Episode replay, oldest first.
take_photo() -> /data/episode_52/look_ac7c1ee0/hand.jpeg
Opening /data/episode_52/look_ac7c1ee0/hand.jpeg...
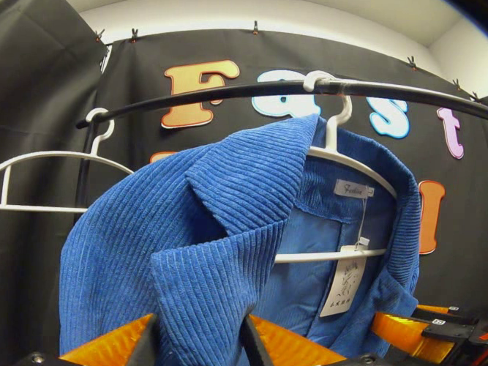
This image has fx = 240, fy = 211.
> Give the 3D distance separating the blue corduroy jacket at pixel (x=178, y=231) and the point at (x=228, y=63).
approximately 32.5 inches
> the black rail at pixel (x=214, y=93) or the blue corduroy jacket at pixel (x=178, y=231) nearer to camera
the blue corduroy jacket
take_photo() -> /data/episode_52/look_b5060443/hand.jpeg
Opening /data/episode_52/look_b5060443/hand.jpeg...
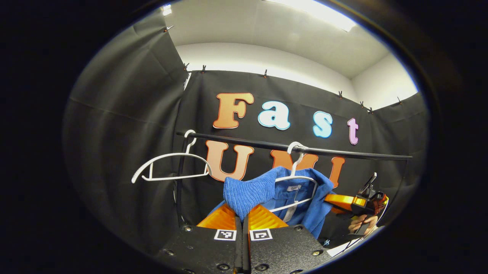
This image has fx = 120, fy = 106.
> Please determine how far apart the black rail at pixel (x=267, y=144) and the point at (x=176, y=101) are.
approximately 33.7 inches
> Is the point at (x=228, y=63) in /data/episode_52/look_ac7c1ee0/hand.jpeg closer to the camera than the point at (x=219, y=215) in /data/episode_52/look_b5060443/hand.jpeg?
no
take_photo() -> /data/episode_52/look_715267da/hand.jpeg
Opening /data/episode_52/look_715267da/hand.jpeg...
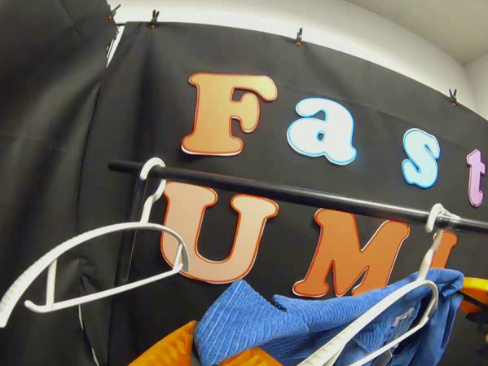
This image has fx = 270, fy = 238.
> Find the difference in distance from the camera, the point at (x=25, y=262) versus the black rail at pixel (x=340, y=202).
approximately 7.9 inches
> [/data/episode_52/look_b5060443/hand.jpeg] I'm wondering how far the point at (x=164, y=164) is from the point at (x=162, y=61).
approximately 30.3 inches
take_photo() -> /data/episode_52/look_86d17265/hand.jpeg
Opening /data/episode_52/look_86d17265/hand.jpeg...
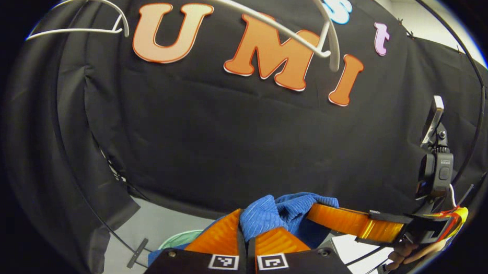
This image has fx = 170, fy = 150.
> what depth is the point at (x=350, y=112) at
approximately 25.6 inches
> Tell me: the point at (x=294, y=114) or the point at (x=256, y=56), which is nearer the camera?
the point at (x=256, y=56)
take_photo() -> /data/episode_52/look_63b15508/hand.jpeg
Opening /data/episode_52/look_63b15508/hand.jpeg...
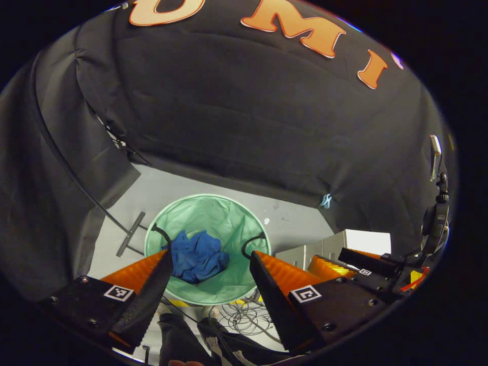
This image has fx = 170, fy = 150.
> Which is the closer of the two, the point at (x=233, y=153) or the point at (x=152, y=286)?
the point at (x=152, y=286)
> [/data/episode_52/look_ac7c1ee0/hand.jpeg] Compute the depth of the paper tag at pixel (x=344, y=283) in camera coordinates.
approximately 7.8 inches
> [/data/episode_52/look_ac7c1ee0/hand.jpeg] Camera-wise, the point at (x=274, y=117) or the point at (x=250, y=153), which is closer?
the point at (x=250, y=153)
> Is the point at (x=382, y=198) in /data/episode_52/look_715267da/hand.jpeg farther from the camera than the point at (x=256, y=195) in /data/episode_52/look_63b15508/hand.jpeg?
no
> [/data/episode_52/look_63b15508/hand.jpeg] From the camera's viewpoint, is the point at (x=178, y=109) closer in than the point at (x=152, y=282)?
no
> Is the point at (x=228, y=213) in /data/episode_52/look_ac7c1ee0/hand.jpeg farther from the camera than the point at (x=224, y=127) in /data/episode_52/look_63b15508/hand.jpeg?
no
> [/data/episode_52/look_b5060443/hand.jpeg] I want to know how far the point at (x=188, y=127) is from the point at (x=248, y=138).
approximately 17.9 inches
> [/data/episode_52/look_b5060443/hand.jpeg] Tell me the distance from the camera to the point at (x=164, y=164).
approximately 27.4 inches
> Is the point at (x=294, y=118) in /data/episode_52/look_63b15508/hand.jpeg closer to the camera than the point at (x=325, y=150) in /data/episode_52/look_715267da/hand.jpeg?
yes
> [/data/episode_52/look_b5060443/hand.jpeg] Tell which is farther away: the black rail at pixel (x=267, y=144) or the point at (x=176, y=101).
the point at (x=176, y=101)
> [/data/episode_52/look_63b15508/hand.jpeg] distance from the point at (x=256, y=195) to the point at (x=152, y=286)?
approximately 48.4 inches
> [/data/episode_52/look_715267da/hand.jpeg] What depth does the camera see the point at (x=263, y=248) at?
approximately 27.4 inches
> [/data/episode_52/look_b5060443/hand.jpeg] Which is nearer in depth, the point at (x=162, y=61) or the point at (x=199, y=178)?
the point at (x=162, y=61)
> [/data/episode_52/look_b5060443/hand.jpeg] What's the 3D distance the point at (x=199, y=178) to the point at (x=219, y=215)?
approximately 32.0 inches
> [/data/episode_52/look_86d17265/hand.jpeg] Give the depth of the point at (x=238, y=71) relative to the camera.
approximately 21.9 inches
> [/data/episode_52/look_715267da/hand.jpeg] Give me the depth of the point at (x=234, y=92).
approximately 30.3 inches
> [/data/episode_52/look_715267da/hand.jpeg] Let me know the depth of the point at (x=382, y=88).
approximately 31.3 inches
